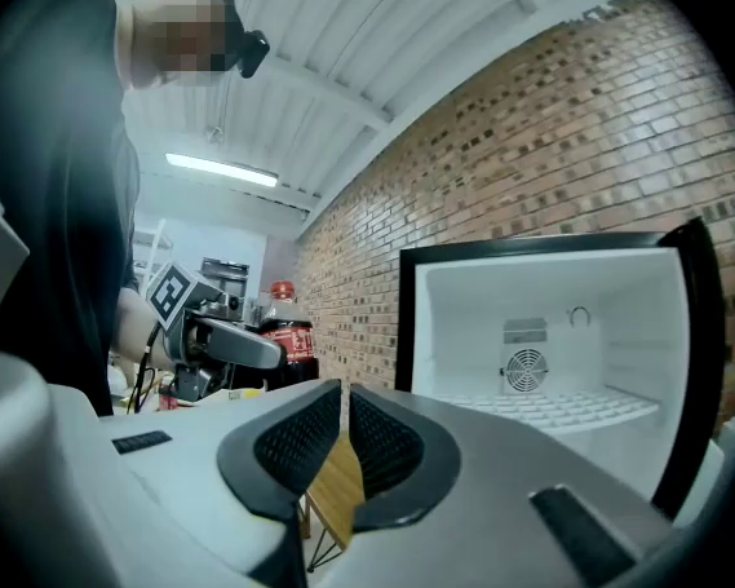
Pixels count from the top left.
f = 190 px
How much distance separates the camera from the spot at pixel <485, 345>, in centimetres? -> Approximately 36.0 centimetres.
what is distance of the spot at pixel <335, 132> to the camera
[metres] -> About 1.519 metres.
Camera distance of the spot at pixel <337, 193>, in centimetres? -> Approximately 189.7 centimetres.
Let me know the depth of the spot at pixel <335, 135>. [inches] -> Close to 61.0 inches.
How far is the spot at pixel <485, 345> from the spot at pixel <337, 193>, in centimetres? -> Close to 201.2 centimetres.
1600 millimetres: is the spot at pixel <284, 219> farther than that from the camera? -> yes
